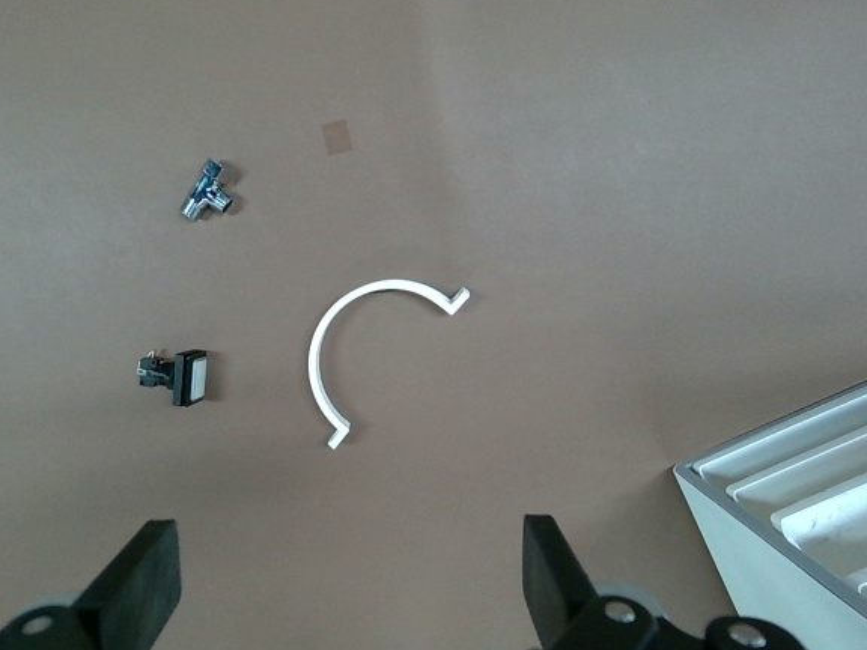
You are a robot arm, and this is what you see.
> Does the hand have to go higher or lower in its camera image to point at the curved strip?
Go up to aim at the curved strip.
> What distance is the curved strip from the camera at, in inches?
Around 21.9 inches.
> How far do I shift left or right to line up with the curved strip, in inches?
About 0.9 inches right, I think.
